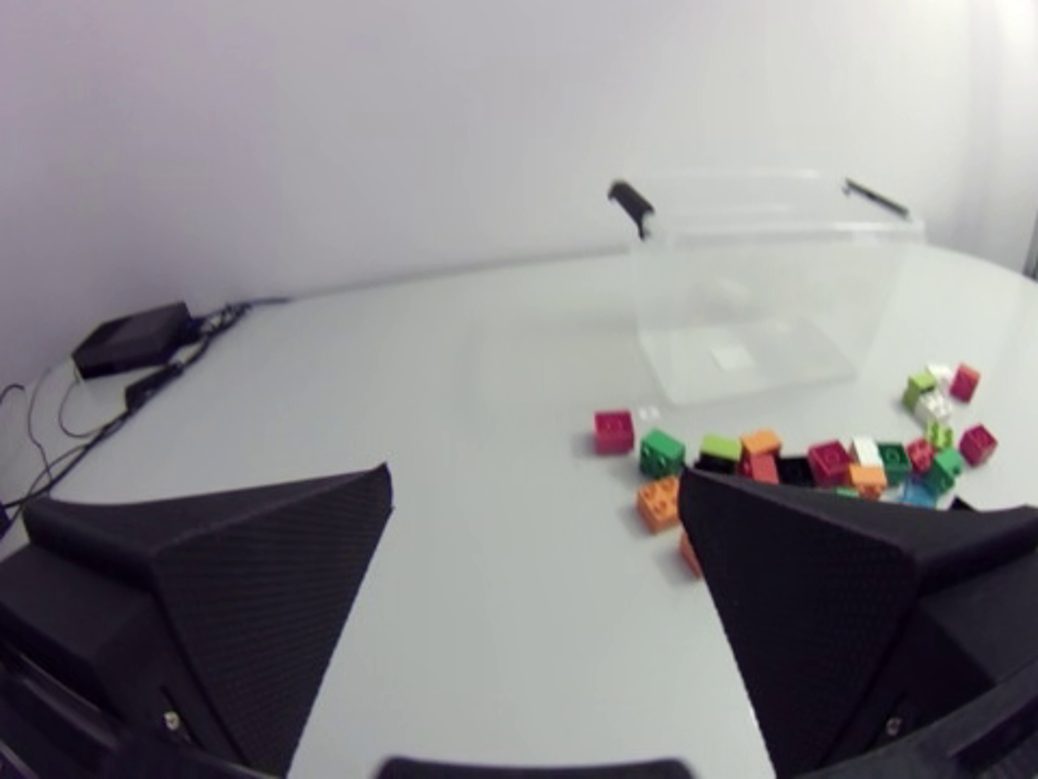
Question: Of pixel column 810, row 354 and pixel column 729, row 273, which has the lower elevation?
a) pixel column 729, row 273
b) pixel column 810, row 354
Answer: b

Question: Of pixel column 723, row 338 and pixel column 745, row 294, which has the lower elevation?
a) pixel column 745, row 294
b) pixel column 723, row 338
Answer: b

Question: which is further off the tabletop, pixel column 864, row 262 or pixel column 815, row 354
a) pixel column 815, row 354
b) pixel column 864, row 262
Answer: b

